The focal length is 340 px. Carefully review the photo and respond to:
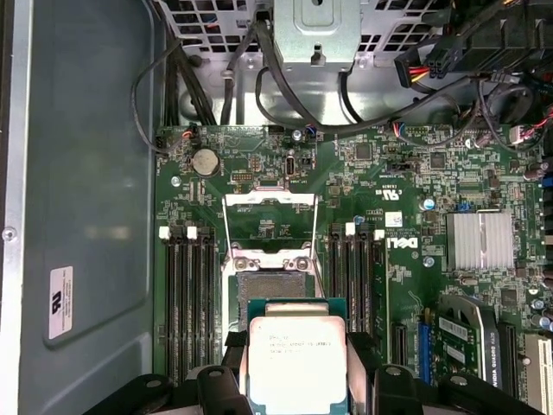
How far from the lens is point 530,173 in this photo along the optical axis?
0.849ft

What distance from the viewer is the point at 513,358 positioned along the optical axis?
0.830 ft

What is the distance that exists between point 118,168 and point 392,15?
208mm

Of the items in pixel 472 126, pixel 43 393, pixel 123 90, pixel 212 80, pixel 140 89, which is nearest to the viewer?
pixel 43 393

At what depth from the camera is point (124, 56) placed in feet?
0.72

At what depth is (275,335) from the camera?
145 mm

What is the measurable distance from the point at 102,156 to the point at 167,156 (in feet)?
0.25

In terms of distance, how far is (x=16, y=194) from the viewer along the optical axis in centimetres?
11.7

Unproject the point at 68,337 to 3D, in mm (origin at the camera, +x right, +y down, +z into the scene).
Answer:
(-98, 59, 159)

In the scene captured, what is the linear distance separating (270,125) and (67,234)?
161 millimetres

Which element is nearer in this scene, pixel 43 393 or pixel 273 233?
pixel 43 393

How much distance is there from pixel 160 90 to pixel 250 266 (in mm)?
163

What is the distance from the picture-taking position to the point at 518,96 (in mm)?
262

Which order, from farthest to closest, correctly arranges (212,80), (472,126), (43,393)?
(212,80) → (472,126) → (43,393)

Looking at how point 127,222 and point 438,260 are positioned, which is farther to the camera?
point 438,260

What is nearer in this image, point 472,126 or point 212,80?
point 472,126

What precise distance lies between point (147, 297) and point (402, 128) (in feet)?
0.75

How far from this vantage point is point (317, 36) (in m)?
0.19

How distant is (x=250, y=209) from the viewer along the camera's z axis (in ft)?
0.87

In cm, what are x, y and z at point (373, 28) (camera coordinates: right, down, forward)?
(7.0, -13.3, 24.5)

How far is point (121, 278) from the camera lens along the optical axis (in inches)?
8.41

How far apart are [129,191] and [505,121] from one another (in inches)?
11.44

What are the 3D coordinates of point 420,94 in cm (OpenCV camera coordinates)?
(12.0, -9.8, 28.3)
